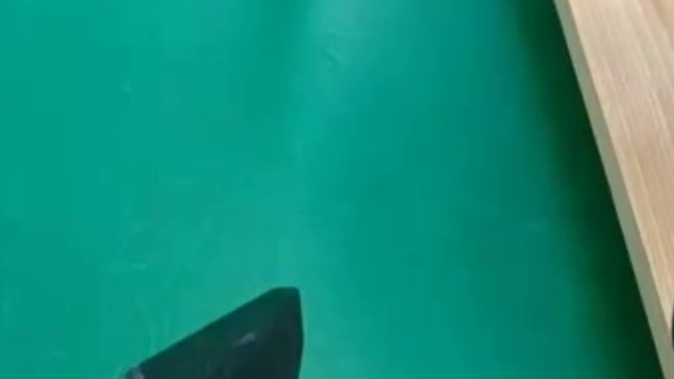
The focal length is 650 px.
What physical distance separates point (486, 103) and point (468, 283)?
0.11 meters

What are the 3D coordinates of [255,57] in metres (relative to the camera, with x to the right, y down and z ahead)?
(-0.040, -0.067, 0.343)

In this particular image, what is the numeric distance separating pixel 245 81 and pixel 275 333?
0.25 metres

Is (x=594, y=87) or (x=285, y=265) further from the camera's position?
(x=594, y=87)

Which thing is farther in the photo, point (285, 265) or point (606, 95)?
point (606, 95)

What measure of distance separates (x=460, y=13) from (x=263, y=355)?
34.1 cm

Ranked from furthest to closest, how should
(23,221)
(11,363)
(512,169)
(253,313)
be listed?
(512,169)
(23,221)
(11,363)
(253,313)

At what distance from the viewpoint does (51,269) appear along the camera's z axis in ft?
0.89

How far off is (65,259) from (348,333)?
0.12 meters

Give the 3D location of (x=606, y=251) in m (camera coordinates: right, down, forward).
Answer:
(0.143, 0.033, 0.330)

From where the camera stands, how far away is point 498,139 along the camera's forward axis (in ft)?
1.15

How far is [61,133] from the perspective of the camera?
0.30 m

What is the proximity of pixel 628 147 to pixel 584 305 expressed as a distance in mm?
81

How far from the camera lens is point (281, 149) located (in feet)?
1.05

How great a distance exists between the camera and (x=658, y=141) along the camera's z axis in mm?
311

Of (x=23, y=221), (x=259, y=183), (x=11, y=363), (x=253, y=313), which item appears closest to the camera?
(x=253, y=313)

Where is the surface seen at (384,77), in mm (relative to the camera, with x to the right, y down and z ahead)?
(26, -61, 355)

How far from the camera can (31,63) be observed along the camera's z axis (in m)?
0.32

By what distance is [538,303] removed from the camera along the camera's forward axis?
0.31 metres

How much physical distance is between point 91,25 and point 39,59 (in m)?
0.03

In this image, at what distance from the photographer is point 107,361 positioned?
0.26 meters

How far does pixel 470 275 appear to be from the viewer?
0.31 meters

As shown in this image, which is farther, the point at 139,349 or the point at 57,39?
the point at 57,39
